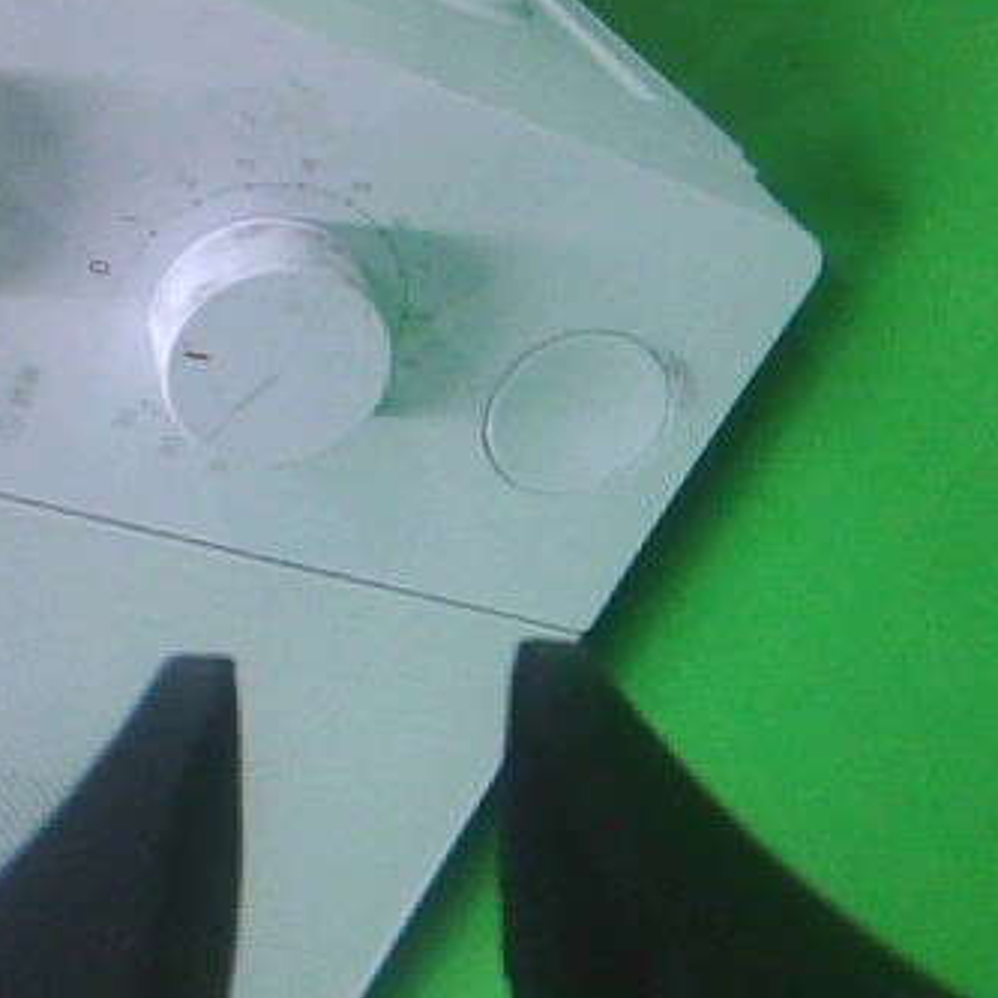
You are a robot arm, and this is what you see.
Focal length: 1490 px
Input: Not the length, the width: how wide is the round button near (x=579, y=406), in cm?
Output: About 3.4 centimetres across.
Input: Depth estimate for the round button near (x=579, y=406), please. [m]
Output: Approximately 0.263 metres.
